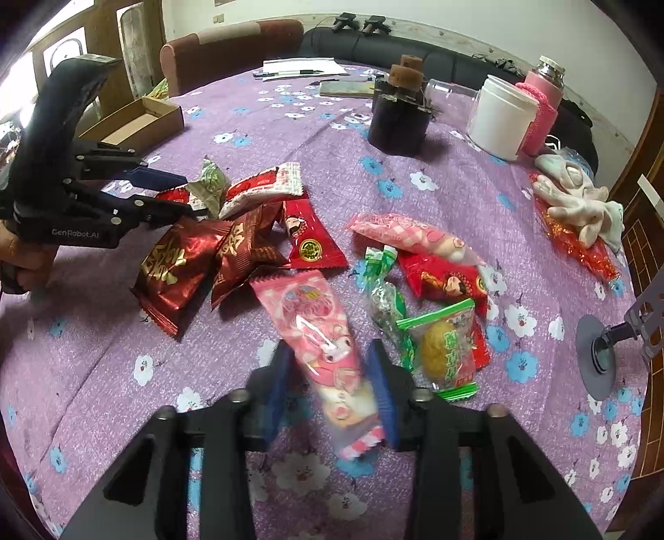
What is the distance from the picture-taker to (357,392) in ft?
0.327

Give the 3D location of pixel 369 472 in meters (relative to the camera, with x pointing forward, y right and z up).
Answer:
(0.095, 0.019, -0.092)

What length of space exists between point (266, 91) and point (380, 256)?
41.4 centimetres

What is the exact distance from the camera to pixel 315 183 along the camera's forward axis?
200 millimetres

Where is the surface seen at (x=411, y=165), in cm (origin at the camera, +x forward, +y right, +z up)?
(22.0, 7.7, 11.0)

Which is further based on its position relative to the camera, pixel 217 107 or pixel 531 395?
pixel 217 107

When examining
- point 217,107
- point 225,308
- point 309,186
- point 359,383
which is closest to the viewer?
point 359,383

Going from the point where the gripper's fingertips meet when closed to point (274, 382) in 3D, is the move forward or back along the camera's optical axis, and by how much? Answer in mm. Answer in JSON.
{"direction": "back", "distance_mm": 44}

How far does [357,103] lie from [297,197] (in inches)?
10.54

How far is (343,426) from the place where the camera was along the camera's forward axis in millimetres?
93

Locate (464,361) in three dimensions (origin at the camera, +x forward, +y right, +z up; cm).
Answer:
(10.7, 6.5, -4.0)

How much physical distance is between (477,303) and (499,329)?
0.031 metres

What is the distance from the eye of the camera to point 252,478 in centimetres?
9.0

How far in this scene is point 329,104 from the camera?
31.2cm

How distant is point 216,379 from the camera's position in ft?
0.383

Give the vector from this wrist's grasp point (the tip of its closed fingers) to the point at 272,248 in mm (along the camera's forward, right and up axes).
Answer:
(4, -32, 53)

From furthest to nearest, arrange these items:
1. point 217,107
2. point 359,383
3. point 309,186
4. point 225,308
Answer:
point 217,107
point 309,186
point 225,308
point 359,383

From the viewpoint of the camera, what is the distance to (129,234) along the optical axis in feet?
0.548

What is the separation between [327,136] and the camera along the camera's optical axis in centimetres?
24.1

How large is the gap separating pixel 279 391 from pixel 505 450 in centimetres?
7.8

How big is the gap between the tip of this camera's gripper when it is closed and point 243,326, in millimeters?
50

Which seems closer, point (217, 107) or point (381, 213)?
point (381, 213)

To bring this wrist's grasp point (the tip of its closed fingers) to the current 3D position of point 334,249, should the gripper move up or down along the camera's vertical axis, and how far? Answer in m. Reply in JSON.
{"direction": "up", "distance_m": 0.055}

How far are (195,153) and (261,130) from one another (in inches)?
3.19

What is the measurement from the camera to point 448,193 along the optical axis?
0.202 m

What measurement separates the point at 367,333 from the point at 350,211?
9.3 centimetres
